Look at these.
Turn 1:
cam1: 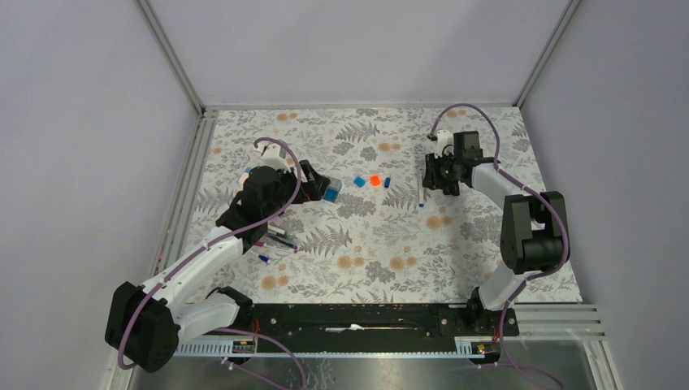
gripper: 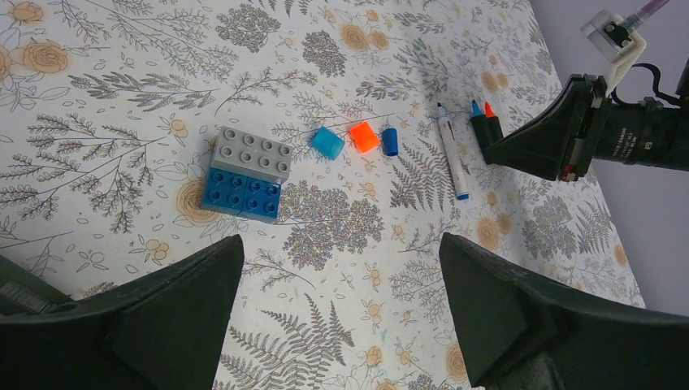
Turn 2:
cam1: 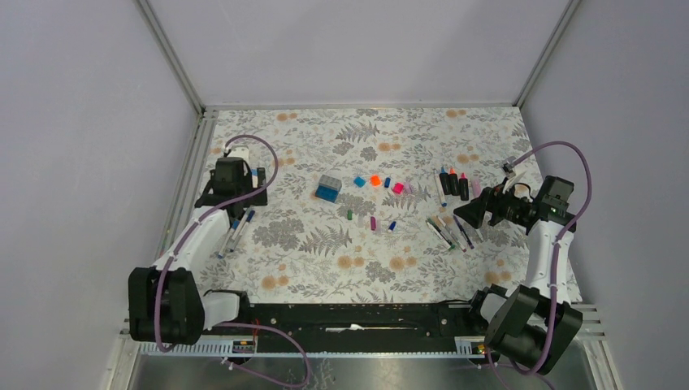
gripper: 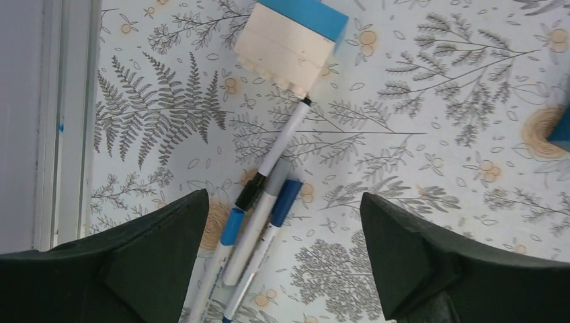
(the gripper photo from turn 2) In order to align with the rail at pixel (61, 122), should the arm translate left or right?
left
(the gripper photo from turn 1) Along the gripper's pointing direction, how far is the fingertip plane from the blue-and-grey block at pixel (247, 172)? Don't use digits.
thirteen centimetres
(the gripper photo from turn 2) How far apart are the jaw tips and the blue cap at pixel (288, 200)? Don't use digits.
eight centimetres
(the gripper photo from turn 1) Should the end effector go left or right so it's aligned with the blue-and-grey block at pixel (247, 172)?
left
